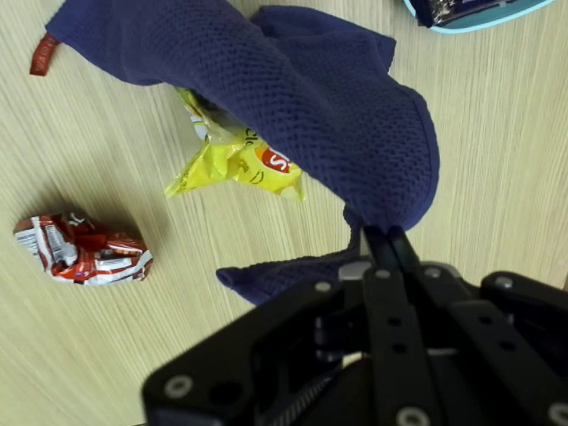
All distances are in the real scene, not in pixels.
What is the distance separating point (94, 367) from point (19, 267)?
210 mm

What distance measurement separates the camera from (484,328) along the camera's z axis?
9.3cm

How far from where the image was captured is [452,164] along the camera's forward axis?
1.655 ft

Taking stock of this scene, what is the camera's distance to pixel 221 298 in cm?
59.8

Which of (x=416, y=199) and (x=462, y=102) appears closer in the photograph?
(x=416, y=199)

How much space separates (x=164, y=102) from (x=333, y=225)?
0.244m

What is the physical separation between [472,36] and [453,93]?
5.8 centimetres

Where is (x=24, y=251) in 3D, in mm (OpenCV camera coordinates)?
(-299, 45, 516)

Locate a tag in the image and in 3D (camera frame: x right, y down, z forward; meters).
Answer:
[43,54], at (-0.207, -0.137, 0.385)

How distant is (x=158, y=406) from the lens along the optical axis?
3.24 inches

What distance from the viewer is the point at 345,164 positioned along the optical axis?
162 mm

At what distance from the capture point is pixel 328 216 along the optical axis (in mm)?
532

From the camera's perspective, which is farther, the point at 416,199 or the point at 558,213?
the point at 558,213

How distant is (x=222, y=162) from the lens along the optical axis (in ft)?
1.264

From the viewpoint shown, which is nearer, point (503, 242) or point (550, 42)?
point (550, 42)

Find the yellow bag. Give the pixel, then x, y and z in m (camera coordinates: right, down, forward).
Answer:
(269, 171), at (-0.013, -0.040, 0.414)

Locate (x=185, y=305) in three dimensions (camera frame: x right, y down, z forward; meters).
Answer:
(-0.134, 0.126, 0.598)

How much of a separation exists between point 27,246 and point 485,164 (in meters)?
0.524

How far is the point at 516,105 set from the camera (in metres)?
0.464
